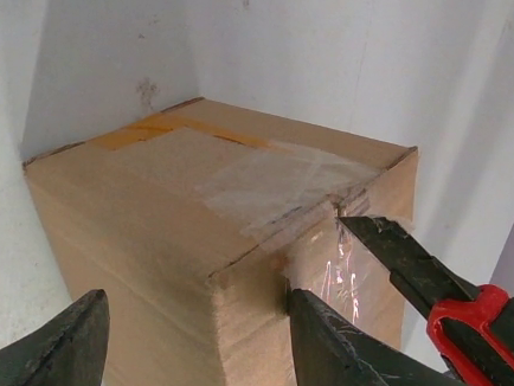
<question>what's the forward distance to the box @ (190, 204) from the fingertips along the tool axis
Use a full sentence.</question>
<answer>Projected onto the approach axis, the distance from the fingertips to the box @ (190, 204) comes to 1.1 in.</answer>
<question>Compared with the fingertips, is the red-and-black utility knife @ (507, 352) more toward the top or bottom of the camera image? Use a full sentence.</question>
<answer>The red-and-black utility knife @ (507, 352) is nearer the bottom of the camera image than the fingertips.</answer>
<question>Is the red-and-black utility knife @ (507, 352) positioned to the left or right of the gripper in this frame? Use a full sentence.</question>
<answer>Relative to the gripper, the red-and-black utility knife @ (507, 352) is on the right.</answer>
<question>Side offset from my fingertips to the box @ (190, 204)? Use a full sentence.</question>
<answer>Taken left-right from the claw, the box @ (190, 204) is located 0.1 in to the left.</answer>
